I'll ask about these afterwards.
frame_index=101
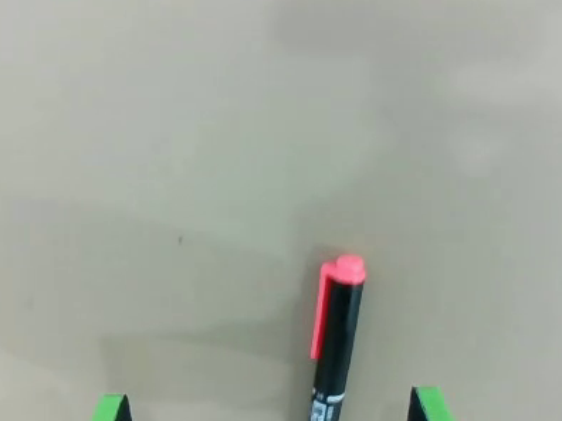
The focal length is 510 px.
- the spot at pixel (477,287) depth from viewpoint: 17 cm.
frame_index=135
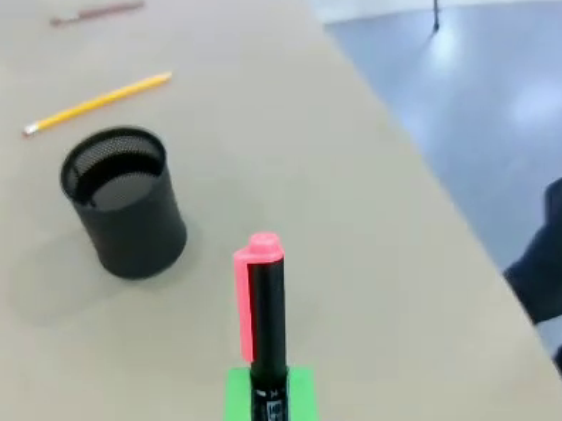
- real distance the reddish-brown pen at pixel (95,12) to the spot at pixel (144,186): 40 cm.
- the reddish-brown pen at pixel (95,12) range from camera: 68 cm.
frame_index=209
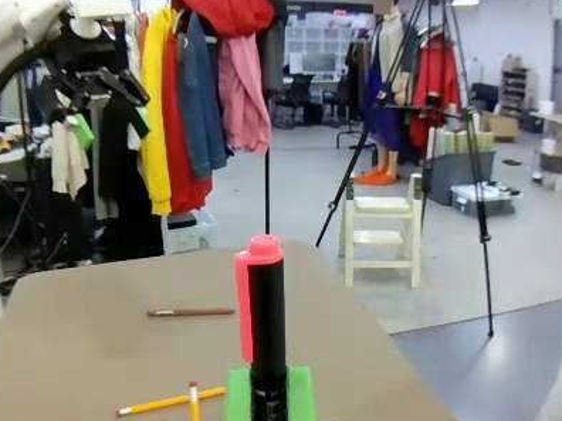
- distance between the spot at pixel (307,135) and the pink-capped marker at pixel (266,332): 604 cm.
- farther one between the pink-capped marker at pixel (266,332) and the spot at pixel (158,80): The spot at pixel (158,80).
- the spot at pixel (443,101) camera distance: 396 cm.
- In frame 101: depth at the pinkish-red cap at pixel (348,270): 16 cm.
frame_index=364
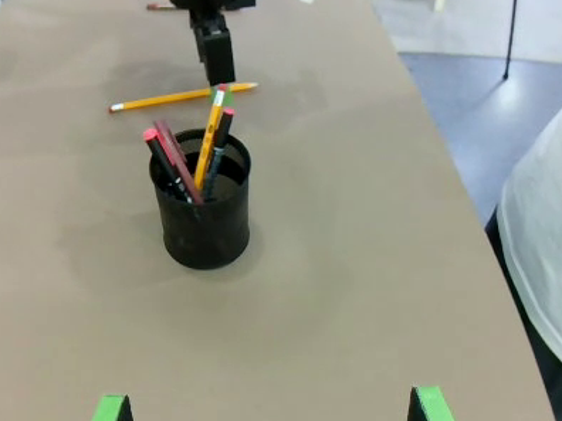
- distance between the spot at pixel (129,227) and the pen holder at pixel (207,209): 13 cm.
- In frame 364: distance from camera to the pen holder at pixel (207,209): 40 cm.
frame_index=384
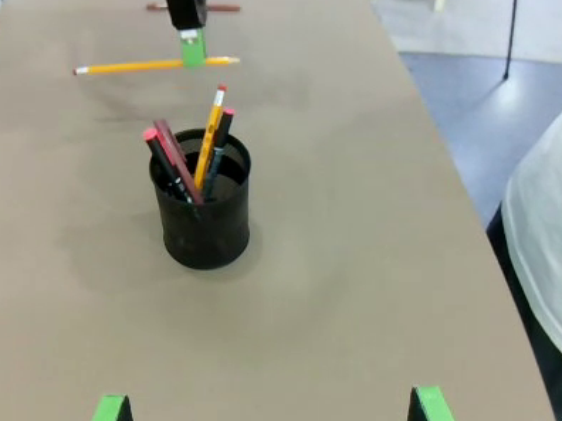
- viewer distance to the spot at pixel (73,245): 47 cm.
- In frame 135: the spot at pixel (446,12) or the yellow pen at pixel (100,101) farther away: The spot at pixel (446,12).
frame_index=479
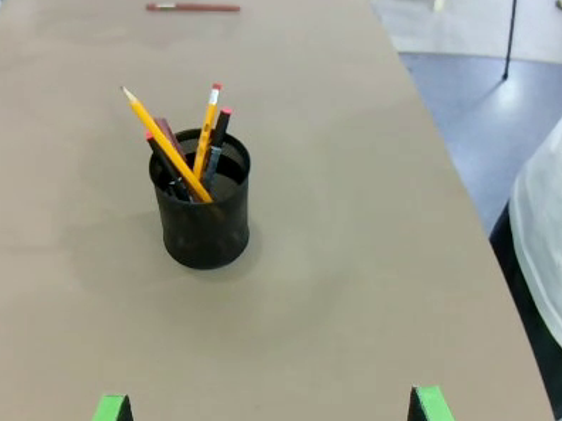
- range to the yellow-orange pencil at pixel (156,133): 40 cm.
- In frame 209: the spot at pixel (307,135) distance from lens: 609 cm.
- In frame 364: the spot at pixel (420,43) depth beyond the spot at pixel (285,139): 180 cm.
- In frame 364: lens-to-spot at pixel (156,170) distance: 42 cm.
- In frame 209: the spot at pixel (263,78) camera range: 209 cm.
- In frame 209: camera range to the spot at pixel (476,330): 241 cm.
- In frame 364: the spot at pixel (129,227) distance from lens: 49 cm.
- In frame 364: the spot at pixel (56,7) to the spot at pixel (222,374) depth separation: 33 cm.
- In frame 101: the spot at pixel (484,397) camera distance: 18 cm.
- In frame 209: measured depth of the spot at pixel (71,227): 288 cm.
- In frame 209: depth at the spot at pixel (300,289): 87 cm.
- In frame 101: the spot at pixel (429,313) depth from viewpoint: 17 cm.
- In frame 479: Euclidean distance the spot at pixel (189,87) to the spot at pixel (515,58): 234 cm.
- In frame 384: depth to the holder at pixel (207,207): 40 cm.
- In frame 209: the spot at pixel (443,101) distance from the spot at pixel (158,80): 276 cm.
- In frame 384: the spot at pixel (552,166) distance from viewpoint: 56 cm.
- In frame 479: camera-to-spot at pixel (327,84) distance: 64 cm.
